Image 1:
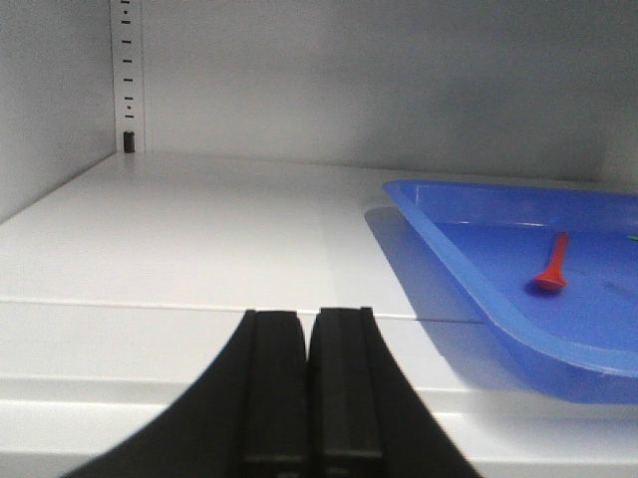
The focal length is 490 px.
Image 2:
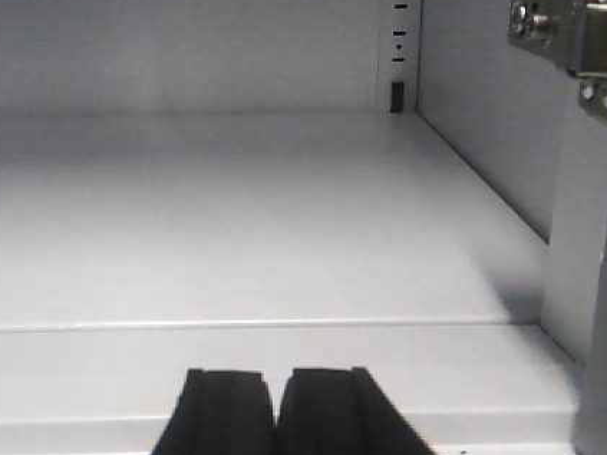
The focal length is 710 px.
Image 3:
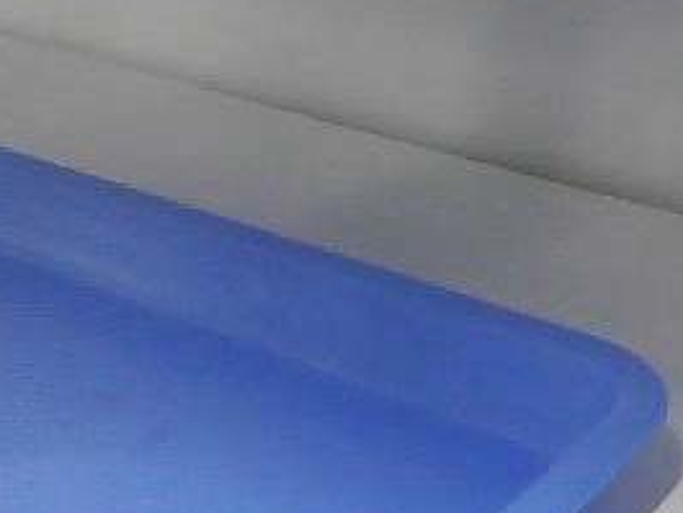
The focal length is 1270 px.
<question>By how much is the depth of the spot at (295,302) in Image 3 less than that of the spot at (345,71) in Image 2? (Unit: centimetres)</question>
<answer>16</answer>
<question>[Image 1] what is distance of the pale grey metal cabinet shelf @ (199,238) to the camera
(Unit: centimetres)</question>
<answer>33</answer>
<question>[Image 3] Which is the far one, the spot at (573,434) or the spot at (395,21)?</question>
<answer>spot at (395,21)</answer>
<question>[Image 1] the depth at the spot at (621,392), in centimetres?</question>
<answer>18</answer>
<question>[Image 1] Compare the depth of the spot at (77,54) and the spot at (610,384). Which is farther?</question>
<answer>spot at (77,54)</answer>
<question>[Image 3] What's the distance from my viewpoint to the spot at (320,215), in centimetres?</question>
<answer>52</answer>
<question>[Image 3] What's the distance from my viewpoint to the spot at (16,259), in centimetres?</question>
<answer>46</answer>
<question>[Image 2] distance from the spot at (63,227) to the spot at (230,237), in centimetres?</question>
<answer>8</answer>
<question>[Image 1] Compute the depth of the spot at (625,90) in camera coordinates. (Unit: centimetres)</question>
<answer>57</answer>
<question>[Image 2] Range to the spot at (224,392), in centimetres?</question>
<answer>10</answer>
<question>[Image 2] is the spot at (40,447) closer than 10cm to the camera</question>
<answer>No.</answer>
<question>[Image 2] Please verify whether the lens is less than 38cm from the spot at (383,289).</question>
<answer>Yes.</answer>
